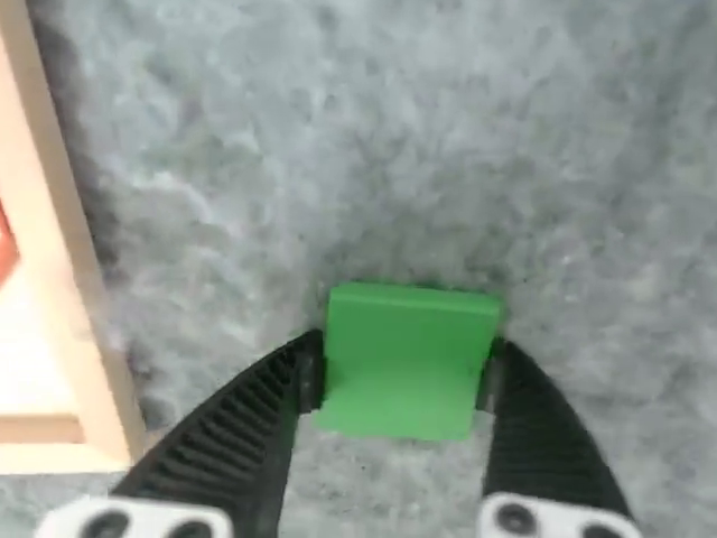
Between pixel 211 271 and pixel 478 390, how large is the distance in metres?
0.064

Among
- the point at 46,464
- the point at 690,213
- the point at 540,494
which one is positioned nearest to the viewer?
the point at 540,494

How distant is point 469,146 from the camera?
9.7 cm

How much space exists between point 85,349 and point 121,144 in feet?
0.150

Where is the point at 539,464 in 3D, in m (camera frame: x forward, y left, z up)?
(0.085, -0.031, -0.034)

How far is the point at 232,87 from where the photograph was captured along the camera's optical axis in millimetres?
94

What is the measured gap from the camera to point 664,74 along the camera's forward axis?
0.090 meters

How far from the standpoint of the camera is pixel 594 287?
0.109 metres

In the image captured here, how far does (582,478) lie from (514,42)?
0.074 metres

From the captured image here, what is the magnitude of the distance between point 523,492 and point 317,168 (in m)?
0.067

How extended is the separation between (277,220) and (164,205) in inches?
0.92

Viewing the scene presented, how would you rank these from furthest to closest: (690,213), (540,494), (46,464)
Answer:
(46,464), (690,213), (540,494)

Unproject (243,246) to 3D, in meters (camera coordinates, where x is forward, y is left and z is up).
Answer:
(0.108, 0.023, 0.004)

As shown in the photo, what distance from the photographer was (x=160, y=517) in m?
0.071

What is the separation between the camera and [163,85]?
0.310 ft

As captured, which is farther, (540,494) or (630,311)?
(630,311)

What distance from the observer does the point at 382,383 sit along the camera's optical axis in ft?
0.367

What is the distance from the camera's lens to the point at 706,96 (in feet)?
0.299

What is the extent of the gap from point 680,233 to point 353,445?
0.090 meters

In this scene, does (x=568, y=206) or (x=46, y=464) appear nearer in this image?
(x=568, y=206)

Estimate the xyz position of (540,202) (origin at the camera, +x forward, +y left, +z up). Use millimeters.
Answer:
(101, -37, 12)

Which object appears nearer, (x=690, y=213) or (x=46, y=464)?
(x=690, y=213)

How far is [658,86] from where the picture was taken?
0.299 ft
